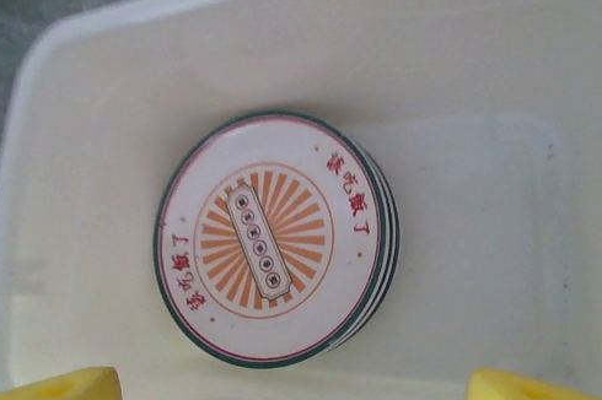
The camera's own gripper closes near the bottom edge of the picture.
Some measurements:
<question>Looking at the gripper, is the plastic bin at (x=43, y=80) off to its left or its right?</question>
<answer>left</answer>
<question>Using the camera on the wrist, should the hand be nudged up or down to point right at the plastic bin at (x=43, y=80)?</question>
<answer>up</answer>
<question>How far forward, along the gripper's axis, is the plastic bin at (x=43, y=80) from the tips of the jaws, in cm? Just the number.</question>
<answer>21.7</answer>
